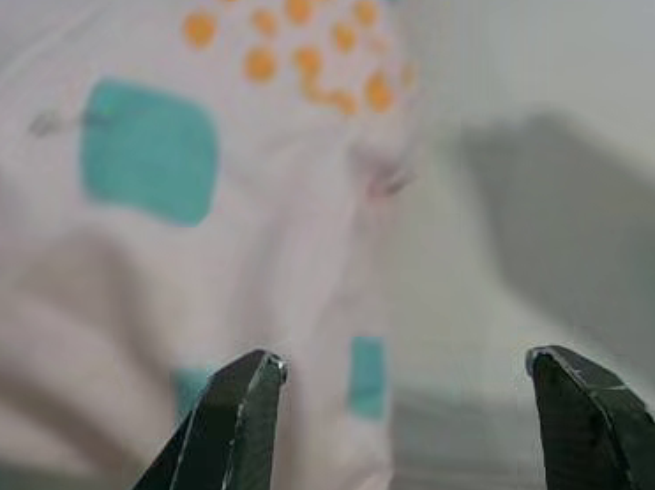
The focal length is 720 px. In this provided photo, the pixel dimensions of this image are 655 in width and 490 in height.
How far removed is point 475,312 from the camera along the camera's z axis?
12.73 inches

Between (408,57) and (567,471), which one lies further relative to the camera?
(408,57)

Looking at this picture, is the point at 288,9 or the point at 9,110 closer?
the point at 9,110

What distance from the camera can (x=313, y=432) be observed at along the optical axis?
0.790 feet

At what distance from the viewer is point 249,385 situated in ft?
0.312

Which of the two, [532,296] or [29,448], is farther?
[532,296]

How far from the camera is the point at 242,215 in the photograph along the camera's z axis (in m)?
0.256

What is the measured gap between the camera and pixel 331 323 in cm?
25.7

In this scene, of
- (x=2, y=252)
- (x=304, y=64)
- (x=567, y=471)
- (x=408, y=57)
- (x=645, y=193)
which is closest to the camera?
(x=567, y=471)

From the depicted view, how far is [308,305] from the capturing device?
0.828 feet

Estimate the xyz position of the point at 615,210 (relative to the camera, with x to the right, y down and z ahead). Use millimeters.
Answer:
(141, -17, 351)

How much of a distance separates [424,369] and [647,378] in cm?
9.6

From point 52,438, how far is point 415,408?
5.99 inches

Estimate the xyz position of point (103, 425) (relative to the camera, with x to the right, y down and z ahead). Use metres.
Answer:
(-0.074, 0.060, 0.241)

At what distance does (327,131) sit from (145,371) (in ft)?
0.380

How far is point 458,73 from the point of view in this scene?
17.36 inches

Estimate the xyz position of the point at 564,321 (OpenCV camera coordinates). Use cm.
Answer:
(10.5, 3.4, 31.4)

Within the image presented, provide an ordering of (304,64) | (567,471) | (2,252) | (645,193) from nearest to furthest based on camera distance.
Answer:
(567,471) < (2,252) < (304,64) < (645,193)

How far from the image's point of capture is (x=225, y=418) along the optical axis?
0.086 m

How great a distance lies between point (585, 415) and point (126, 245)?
0.181 meters

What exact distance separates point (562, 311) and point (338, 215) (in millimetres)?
115

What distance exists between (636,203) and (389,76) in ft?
0.450

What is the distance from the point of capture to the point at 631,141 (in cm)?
38.9
